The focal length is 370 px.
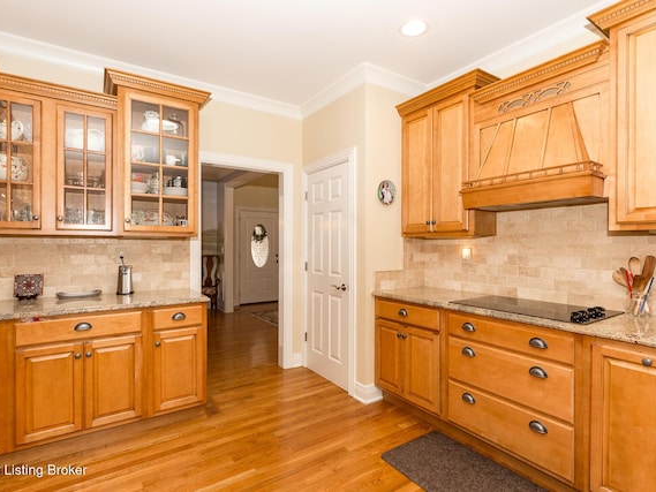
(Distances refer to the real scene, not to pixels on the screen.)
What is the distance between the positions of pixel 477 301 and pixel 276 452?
169cm

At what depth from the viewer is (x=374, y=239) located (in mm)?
3102

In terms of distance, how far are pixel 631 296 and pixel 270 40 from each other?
9.35 ft

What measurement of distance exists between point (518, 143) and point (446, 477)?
2099mm

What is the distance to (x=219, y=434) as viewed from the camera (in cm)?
255

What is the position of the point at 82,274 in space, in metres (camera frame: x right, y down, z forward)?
(-1.92, 0.23, 2.85)

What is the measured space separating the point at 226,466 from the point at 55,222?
77.2 inches

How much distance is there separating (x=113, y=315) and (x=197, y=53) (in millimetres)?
2034

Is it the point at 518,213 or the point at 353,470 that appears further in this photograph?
the point at 518,213

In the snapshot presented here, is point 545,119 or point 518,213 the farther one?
point 518,213

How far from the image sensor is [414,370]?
276 centimetres

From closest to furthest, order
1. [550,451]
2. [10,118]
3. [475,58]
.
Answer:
[550,451], [10,118], [475,58]

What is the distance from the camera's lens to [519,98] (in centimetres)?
243

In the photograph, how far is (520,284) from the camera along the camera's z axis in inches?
107

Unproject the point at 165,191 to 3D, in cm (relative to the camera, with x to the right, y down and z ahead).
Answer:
(-127, -42, 286)

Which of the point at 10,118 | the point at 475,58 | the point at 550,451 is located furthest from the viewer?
the point at 475,58

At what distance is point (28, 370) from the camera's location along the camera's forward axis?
2200 mm

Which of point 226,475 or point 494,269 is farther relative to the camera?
point 494,269

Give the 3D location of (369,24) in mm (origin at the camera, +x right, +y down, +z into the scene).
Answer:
(278, -1483, 2457)

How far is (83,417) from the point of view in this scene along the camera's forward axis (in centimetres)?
235

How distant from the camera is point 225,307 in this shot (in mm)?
6834

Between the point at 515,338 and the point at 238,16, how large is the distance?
263cm

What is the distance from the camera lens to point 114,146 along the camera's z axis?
2.68 m
